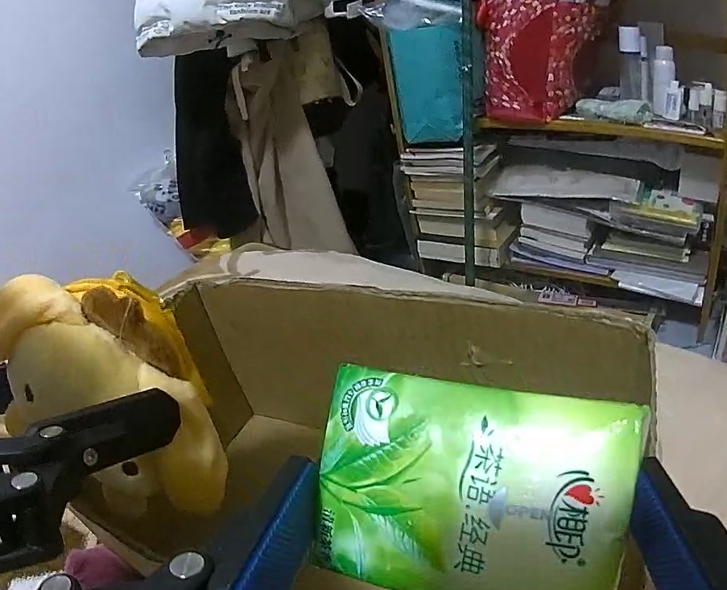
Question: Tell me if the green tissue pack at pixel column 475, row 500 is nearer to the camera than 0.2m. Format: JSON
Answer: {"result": true}

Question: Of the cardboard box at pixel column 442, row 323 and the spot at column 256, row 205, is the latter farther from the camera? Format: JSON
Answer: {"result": true}

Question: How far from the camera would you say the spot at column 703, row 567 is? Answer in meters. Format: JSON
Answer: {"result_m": 0.06}

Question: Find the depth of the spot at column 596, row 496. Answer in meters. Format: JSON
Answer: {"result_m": 0.09}

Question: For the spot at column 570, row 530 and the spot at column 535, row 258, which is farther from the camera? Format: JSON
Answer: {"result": "spot at column 535, row 258"}

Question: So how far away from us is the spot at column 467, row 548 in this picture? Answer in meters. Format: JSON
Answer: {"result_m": 0.09}

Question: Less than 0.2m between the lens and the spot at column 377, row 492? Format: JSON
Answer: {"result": true}

